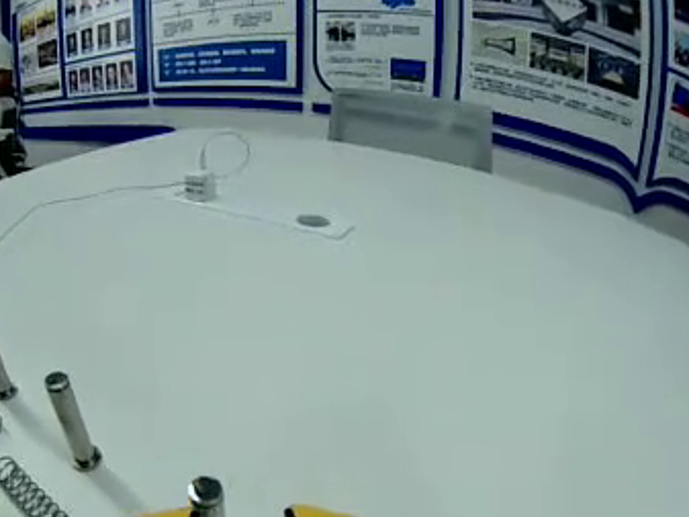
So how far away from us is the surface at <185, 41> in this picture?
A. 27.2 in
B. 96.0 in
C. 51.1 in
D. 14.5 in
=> B
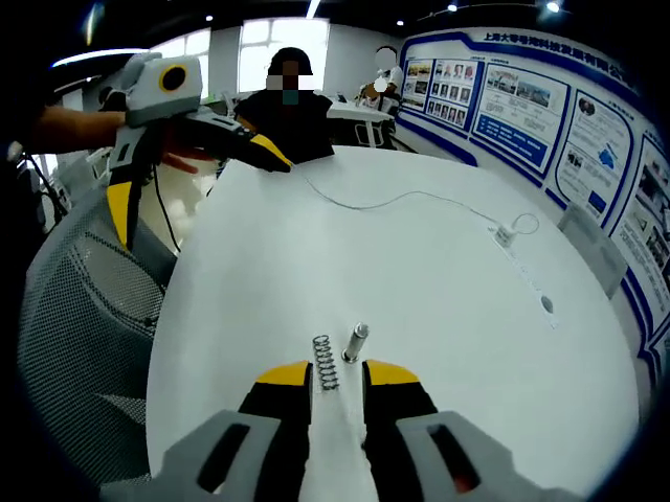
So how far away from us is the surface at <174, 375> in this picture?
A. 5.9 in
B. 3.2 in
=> A
